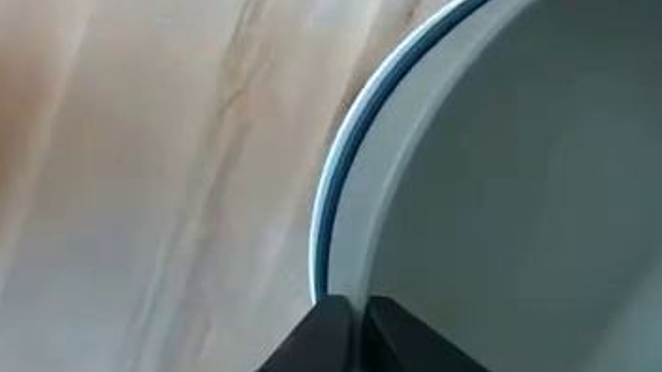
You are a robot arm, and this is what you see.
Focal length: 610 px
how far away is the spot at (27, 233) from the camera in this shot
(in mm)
218 mm
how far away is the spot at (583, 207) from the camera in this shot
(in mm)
149 mm
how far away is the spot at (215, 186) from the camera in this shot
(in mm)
226 mm
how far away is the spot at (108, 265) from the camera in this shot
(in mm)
225 mm
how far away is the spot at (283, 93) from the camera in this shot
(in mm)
223 mm
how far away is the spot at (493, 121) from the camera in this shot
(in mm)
135 mm
